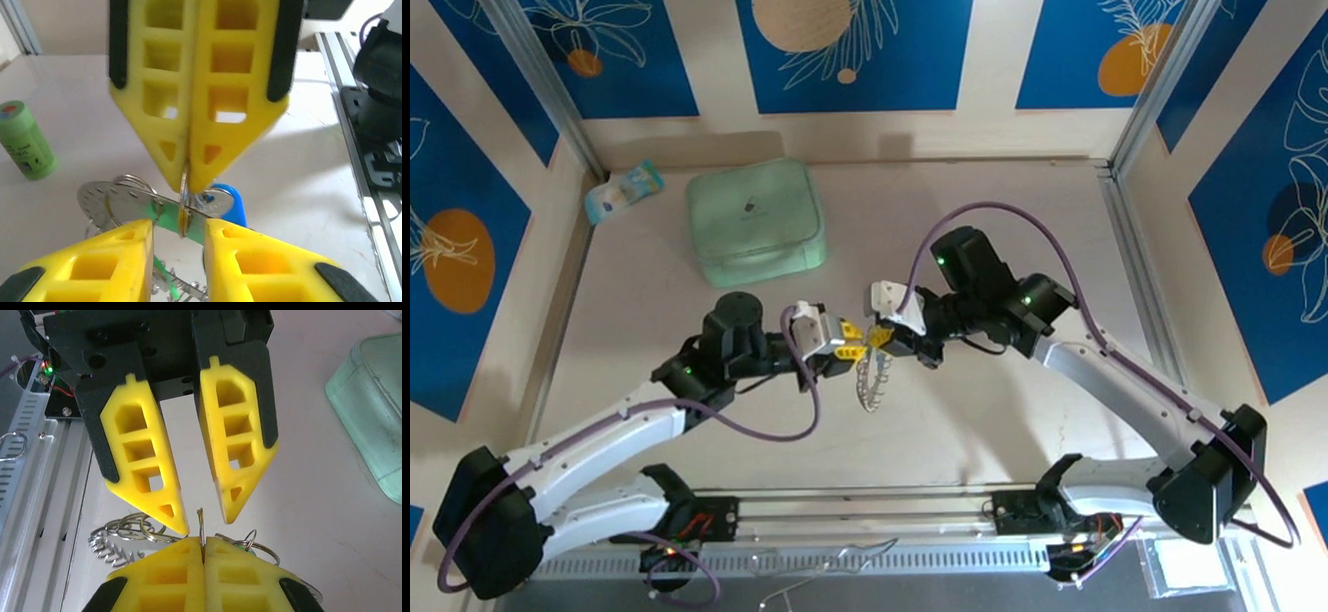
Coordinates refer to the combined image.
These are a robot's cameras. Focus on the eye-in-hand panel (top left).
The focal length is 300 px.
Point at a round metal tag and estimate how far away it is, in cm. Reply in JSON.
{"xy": [101, 201], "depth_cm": 11.2}
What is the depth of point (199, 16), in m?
0.08
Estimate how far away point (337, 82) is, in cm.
50.3
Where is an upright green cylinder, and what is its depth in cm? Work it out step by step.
Pixel: (22, 139)
Opposite edges: (0, 105), (47, 175)
Size in the image = √((47 − 0)² + (175 − 105)²) = 84 px
Actual size ≈ 11.5 cm
Depth = focal length × actual size / size in the image = 300 × 11.5 / 84 = 41.1 cm
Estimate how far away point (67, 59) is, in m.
0.70
